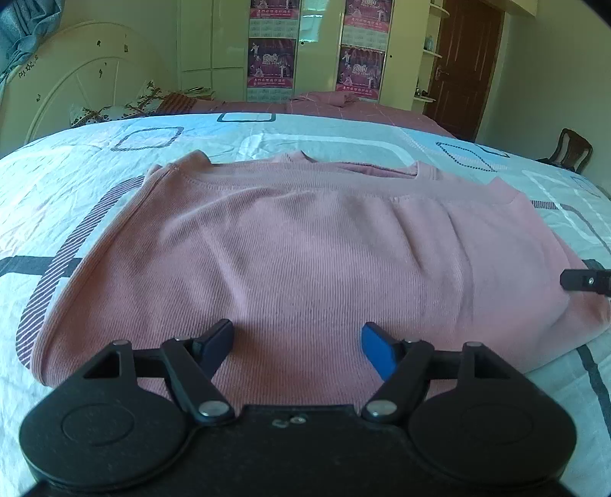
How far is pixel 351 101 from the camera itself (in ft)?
5.522

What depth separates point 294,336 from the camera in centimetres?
15.6

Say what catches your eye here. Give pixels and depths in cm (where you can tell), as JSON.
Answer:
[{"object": "patterned bedspread", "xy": [114, 184], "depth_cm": 28.0}, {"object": "brown door", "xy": [462, 65], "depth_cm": 223.7}, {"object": "cream headboard", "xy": [76, 88]}, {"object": "wooden chair", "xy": [571, 151]}, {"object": "pink bed", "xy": [343, 105], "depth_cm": 156.1}, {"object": "pink ribbed garment", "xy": [305, 237], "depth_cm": 20.7}]

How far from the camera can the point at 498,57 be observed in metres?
2.073

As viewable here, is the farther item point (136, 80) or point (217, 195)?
point (136, 80)

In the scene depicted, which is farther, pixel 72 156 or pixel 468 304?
pixel 72 156

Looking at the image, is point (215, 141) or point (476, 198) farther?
point (215, 141)

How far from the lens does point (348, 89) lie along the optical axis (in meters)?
2.115

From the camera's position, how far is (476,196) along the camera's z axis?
31.7cm

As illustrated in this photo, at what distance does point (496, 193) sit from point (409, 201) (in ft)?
0.635

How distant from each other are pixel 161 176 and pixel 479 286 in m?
0.283

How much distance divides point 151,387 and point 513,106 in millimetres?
3662

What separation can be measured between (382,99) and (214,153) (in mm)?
2402

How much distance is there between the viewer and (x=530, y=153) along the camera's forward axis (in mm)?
2040

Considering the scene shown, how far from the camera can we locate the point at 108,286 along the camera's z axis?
152mm

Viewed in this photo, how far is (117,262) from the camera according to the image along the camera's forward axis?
0.166 metres

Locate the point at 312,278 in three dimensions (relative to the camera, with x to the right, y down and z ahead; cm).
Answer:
(0.9, 1.2, 18.4)

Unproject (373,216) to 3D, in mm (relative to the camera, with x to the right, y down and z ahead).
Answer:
(61, -36, 228)
